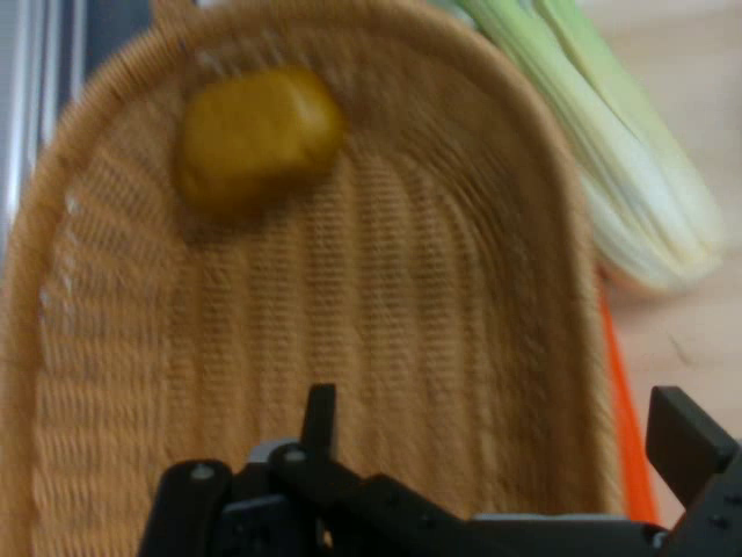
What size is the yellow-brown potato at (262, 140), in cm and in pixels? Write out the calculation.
Real span ≈ 8.9 cm
Edge pixels: (175, 163), (342, 120)
Apparent span = √((342 - 175)² + (163 - 120)²) = 172 px
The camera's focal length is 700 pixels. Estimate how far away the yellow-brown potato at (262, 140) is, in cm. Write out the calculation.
Distance from the camera = focal length × real span / apparent span = 700 × 8.9 / 172 = 36.2 cm
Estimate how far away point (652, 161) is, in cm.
30.4
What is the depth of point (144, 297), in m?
0.381
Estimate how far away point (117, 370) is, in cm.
36.5
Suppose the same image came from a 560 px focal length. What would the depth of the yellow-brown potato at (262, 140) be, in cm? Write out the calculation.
Distance from the camera = focal length × real span / apparent span = 560 × 8.9 / 172 = 29.0 cm
